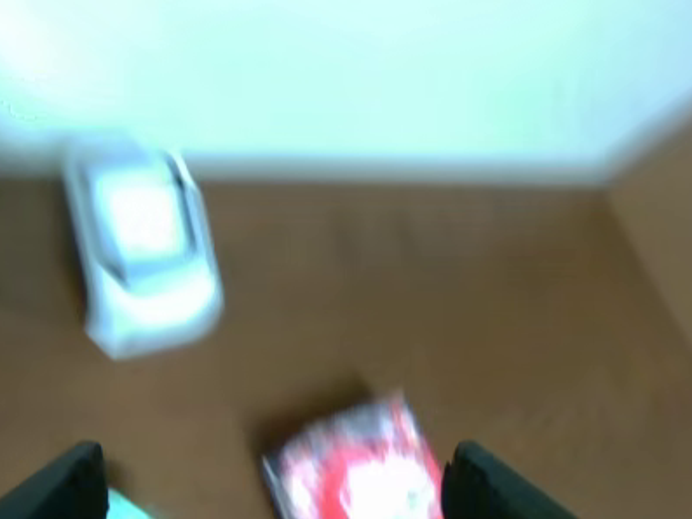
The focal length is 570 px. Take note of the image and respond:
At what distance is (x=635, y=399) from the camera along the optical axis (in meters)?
0.73

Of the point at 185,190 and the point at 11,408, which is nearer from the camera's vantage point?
the point at 11,408

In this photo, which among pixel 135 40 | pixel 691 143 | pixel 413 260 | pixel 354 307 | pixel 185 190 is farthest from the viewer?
pixel 691 143

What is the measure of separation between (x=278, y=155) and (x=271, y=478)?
0.31 meters

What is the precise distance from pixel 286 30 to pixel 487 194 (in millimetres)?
432

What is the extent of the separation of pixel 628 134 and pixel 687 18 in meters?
0.24

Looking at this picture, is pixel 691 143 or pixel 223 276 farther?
pixel 691 143

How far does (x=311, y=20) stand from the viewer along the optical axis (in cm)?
42.2

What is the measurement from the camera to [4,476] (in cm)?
33.0

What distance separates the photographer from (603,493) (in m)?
0.62

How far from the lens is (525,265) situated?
2.438ft

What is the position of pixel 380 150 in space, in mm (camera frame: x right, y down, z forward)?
(36, -119, 635)

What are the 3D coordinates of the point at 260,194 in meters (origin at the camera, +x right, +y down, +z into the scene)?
(-0.086, -0.065, 0.560)

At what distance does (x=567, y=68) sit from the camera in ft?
2.03

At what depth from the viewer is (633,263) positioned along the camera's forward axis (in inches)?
35.08

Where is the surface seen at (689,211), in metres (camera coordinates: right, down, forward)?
(0.477, -0.067, 0.857)

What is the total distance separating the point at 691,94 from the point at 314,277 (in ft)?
1.92

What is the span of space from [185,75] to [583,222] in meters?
0.65

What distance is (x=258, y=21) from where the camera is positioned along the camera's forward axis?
404mm

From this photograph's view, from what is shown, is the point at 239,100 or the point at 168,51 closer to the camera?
the point at 168,51

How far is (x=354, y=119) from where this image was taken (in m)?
0.56

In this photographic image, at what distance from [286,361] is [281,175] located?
205 millimetres

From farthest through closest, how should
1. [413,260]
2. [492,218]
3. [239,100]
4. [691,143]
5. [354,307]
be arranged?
[691,143] → [492,218] → [413,260] → [354,307] → [239,100]
